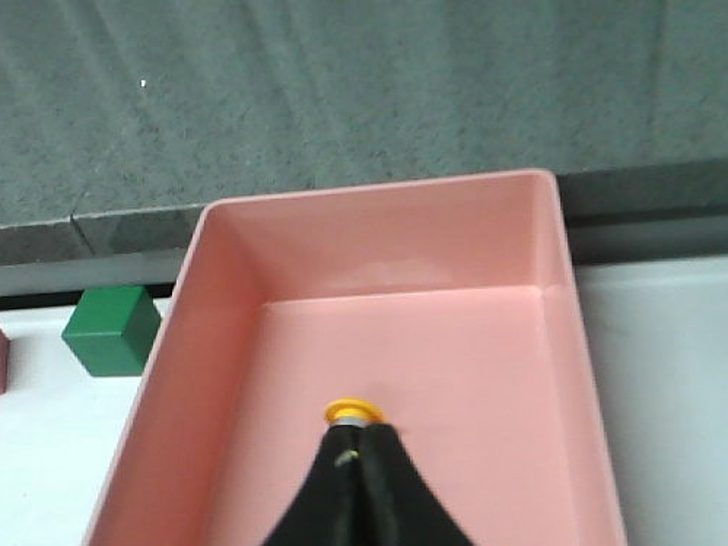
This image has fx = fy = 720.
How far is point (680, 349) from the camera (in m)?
0.47
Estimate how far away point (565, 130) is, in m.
0.50
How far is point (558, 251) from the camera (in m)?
0.42
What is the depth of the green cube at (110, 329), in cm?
53.8
